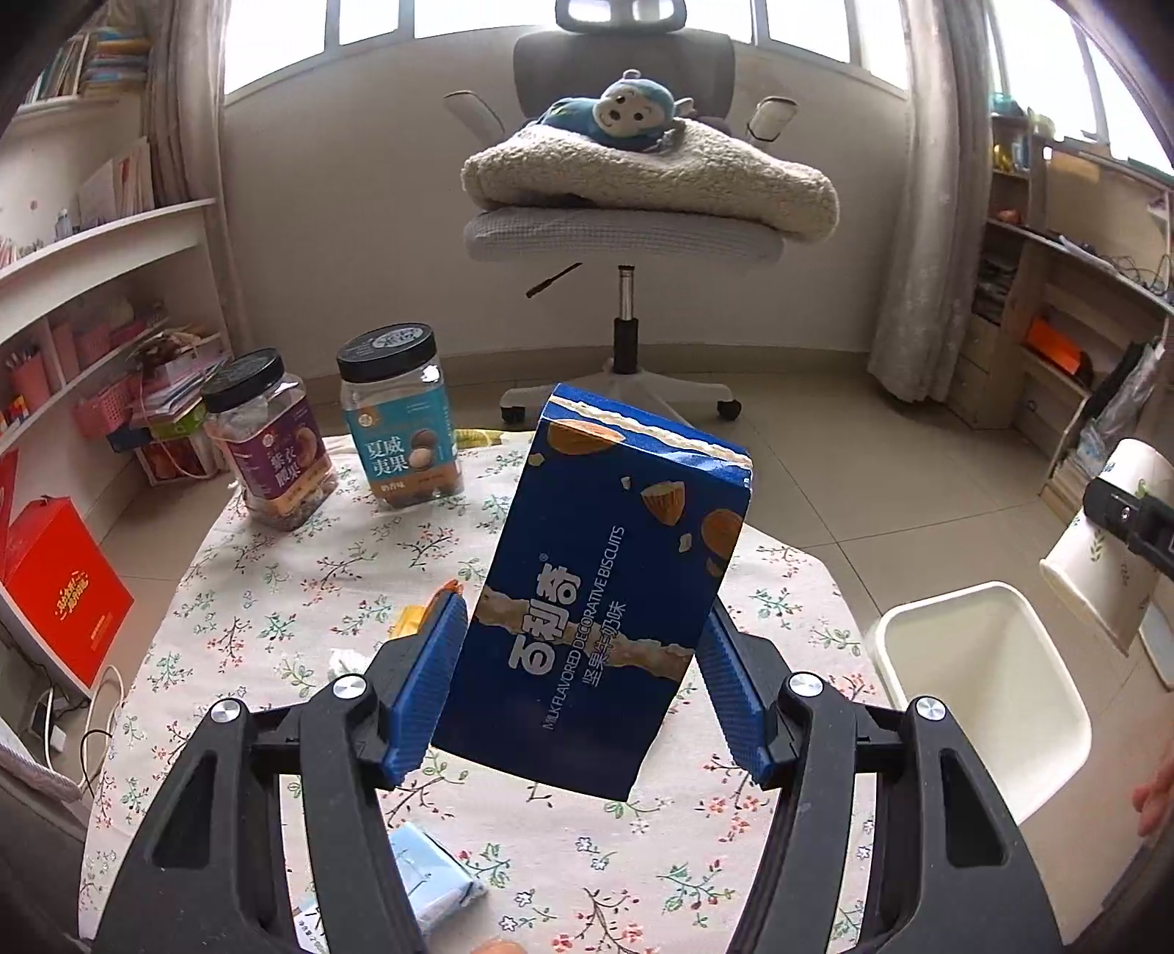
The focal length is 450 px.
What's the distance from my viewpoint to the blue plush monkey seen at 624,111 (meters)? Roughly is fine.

0.48

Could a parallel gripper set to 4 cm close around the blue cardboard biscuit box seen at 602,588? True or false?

False

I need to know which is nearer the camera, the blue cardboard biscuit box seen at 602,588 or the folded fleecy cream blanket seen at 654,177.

blue cardboard biscuit box

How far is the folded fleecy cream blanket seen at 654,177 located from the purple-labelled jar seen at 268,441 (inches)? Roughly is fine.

21

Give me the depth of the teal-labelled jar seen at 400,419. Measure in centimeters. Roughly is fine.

37

